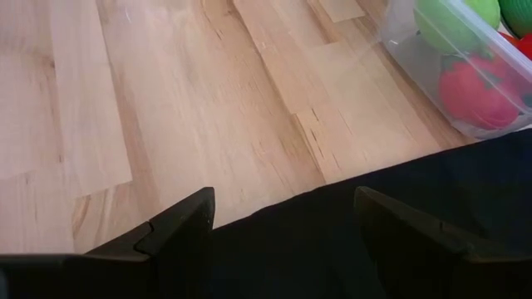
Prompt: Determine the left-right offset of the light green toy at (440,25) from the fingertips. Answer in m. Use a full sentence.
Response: Laterally, the light green toy at (440,25) lies away from the gripper tips by 0.120 m to the right.

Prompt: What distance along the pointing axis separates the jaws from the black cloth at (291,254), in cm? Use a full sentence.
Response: The forward distance from the fingertips along the gripper's axis to the black cloth at (291,254) is 4.8 cm.

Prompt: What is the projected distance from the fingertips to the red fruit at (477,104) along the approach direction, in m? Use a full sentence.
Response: The gripper's remaining advance to be level with the red fruit at (477,104) is 0.109 m.

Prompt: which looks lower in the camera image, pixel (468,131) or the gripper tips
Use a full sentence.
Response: The gripper tips are lower in the camera image.

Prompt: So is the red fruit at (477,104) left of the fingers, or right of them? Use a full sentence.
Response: The red fruit at (477,104) is positioned to the gripper's right.

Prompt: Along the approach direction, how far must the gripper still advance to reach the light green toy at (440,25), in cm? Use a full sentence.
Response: The along-axis distance from the fingertips to the light green toy at (440,25) works out to 12.4 cm.

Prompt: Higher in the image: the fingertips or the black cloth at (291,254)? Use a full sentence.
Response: In the image, the fingertips appear higher than the black cloth at (291,254).

